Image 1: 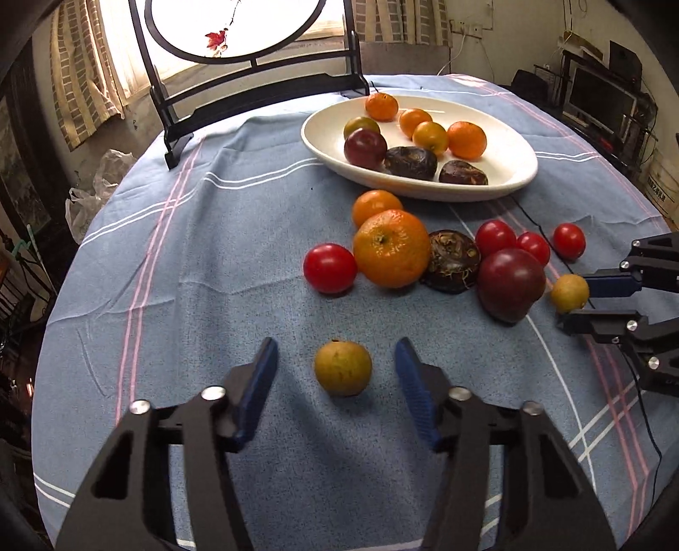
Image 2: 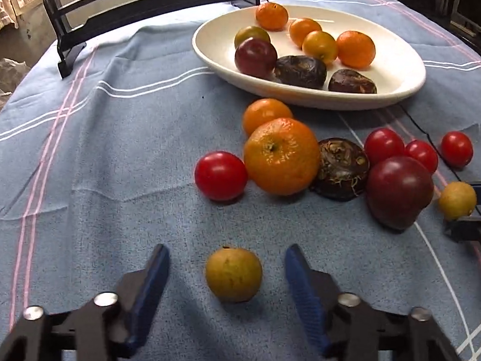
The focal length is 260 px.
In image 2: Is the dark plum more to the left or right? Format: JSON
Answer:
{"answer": "right"}
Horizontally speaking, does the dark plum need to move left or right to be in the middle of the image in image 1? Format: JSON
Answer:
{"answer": "left"}
